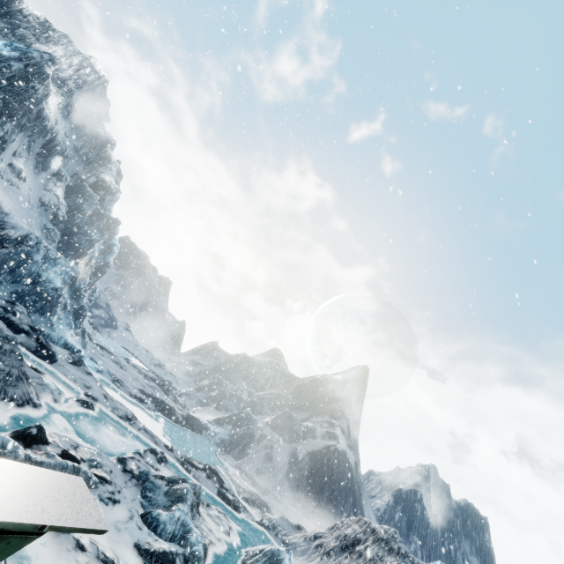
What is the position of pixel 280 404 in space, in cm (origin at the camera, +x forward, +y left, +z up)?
(6234, 29, -2718)

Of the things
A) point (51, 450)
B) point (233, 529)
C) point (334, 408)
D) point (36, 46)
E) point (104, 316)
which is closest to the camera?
point (51, 450)

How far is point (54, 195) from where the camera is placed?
3441cm

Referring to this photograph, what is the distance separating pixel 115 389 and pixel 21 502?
27.6m

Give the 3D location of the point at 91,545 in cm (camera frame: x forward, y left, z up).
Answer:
(702, 475, -657)

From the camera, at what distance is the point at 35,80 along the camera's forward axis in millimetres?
28469

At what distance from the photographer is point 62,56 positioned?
38188 millimetres

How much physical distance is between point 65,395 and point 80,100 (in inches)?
1741

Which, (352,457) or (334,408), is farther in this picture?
(334,408)

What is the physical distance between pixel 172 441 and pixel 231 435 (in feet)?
56.9

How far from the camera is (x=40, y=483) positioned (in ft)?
3.55

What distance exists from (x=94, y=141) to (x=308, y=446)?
58759mm

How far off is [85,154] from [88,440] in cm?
4539

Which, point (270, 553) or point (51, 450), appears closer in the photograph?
point (51, 450)

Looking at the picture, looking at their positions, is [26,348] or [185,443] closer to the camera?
[26,348]

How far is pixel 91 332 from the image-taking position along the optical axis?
126 ft

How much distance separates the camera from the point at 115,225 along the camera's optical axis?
42625mm

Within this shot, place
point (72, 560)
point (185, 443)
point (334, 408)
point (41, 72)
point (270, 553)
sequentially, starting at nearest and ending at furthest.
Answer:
point (72, 560), point (270, 553), point (185, 443), point (41, 72), point (334, 408)

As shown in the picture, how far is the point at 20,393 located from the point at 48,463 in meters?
4.38

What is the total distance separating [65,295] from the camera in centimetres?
2489

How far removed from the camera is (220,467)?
2770 cm

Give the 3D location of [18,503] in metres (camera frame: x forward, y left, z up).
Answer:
(0.93, 0.87, -0.73)

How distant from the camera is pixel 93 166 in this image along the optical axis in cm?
4384
